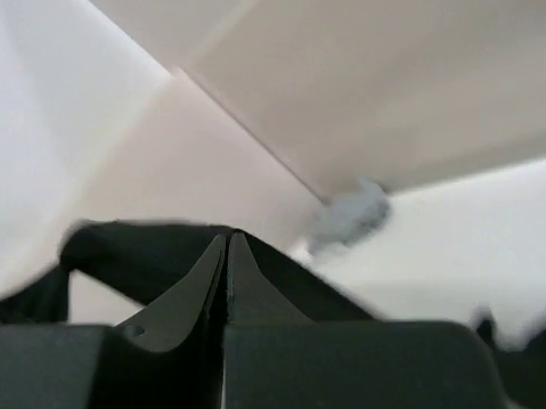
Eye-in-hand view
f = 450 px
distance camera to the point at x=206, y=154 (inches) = 43.8
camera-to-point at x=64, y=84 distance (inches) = 39.6
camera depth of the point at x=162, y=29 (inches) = 40.0
